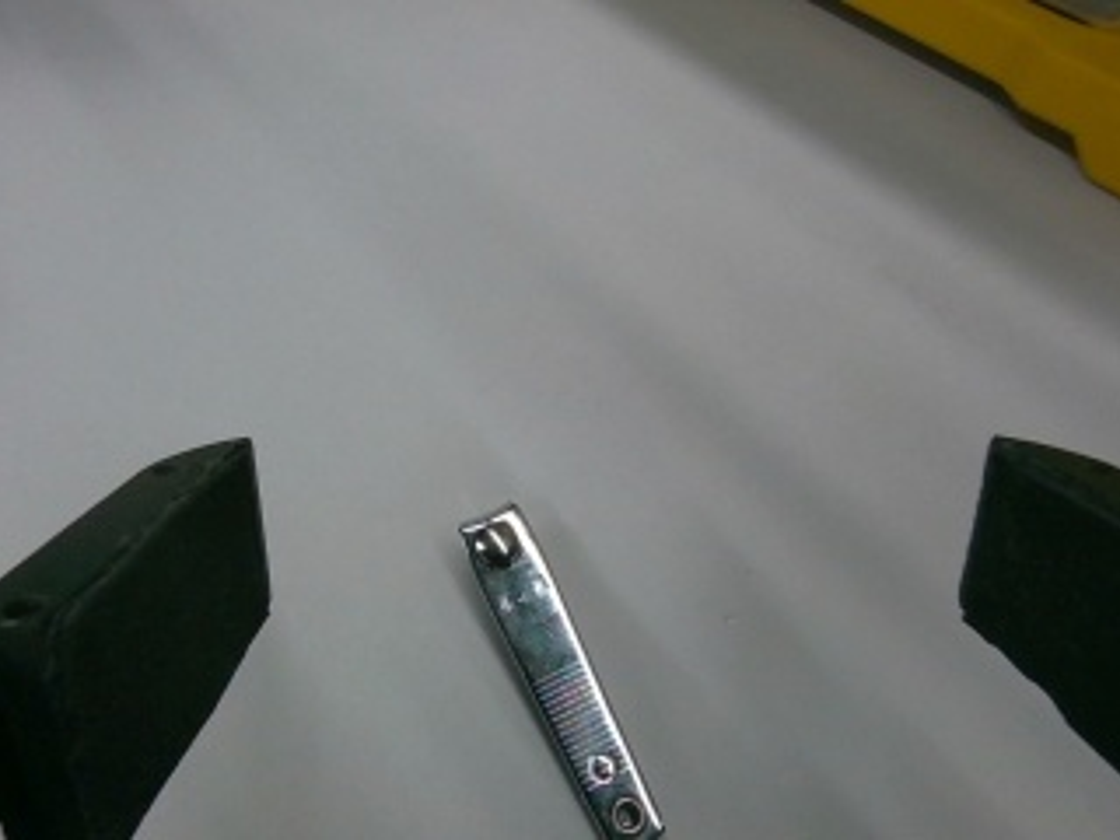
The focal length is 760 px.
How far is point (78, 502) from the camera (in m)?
0.151
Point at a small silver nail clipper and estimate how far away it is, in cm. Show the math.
Location: (558, 691)
Opposite edges: (531, 695), (588, 669)
Size in the image = sqrt((588 - 531)**2 + (695 - 669)**2) = 63 px
Physical size ~ 1.0 cm
Depth = focal length * physical size / size in the image = 760 * 1.0 / 63 = 12.1 cm
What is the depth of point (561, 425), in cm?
15.5
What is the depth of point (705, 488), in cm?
14.6
